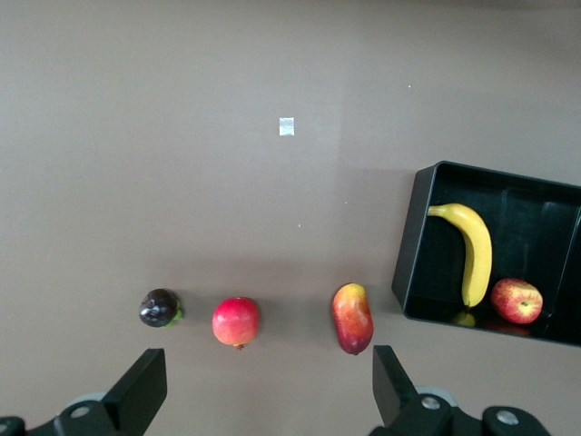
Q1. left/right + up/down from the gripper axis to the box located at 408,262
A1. right 0.190 meters and down 0.036 meters

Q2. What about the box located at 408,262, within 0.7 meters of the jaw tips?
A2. yes

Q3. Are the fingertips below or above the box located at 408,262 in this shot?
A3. below

